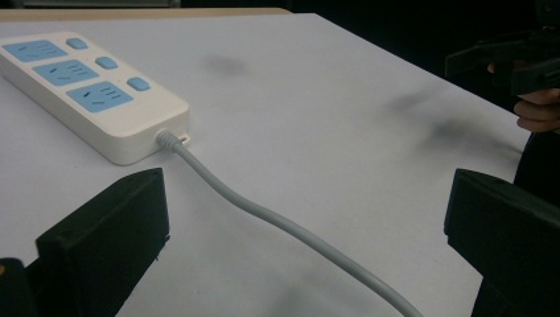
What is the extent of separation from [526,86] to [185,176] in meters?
0.300

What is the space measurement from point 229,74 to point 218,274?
252mm

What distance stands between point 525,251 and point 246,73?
0.344m

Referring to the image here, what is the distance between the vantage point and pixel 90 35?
0.340m

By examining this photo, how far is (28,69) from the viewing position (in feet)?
0.717

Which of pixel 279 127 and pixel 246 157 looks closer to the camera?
pixel 246 157

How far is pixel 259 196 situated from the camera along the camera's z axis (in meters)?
0.222

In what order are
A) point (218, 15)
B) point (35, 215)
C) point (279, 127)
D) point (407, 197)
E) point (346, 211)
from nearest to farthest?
point (35, 215), point (346, 211), point (407, 197), point (279, 127), point (218, 15)

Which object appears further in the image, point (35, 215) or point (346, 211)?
point (346, 211)

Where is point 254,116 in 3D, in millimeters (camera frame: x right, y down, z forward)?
(-27, -44, 299)

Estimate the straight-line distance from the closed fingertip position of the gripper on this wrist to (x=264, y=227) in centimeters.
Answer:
10.0

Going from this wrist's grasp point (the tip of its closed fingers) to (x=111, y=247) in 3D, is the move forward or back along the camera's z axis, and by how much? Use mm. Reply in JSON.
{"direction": "back", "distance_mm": 52}

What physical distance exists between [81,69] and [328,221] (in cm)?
23.7

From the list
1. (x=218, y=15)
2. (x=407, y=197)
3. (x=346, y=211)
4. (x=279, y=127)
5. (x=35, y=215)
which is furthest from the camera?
(x=218, y=15)

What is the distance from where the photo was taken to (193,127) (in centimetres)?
26.3

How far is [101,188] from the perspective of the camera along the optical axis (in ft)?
0.631

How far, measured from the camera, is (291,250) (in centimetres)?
19.4

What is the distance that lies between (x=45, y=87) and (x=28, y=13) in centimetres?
28.0

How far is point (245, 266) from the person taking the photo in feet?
0.582

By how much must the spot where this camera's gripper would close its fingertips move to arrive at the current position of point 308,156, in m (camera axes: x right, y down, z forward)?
(0.017, -0.010, 0.160)

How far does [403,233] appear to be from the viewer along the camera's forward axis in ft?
0.761

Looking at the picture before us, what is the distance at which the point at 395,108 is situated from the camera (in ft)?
1.311

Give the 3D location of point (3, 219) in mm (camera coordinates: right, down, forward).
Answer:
(-157, 35, 162)

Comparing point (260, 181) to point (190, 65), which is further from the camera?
point (190, 65)

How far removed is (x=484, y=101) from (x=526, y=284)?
0.565m

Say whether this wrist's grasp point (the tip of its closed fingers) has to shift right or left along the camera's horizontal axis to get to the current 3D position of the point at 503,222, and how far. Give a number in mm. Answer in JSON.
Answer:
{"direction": "right", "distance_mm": 44}

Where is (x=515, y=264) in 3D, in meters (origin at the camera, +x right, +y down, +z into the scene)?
(0.054, 0.024, 0.065)
